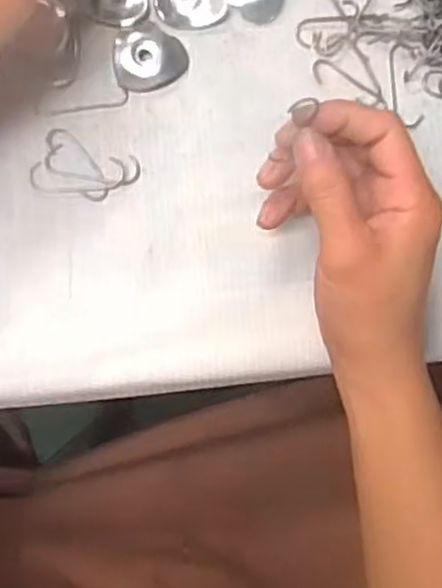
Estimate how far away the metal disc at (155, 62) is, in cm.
36.6
